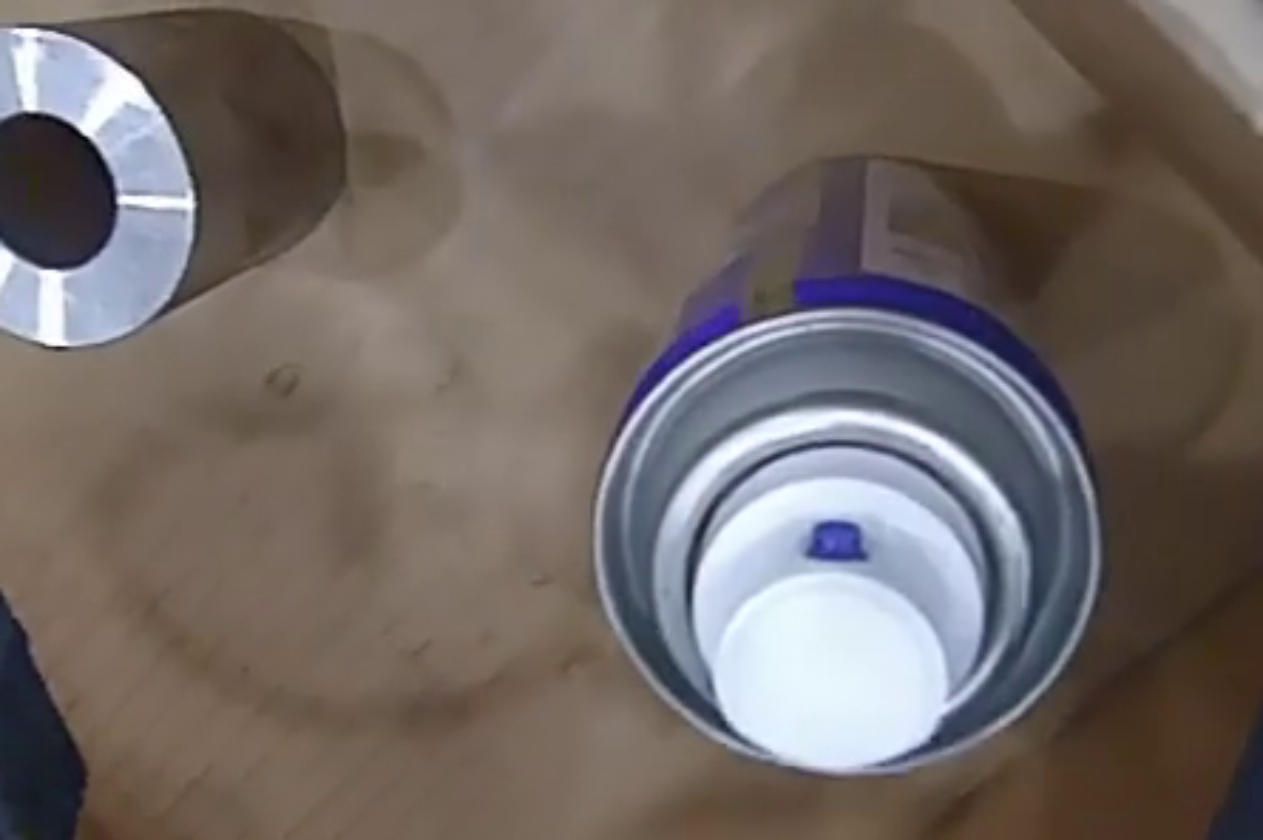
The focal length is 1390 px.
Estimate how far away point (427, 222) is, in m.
0.21
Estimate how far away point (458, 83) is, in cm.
20.3
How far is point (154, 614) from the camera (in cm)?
24.4
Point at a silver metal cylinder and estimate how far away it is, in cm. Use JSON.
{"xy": [97, 168], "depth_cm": 17.3}
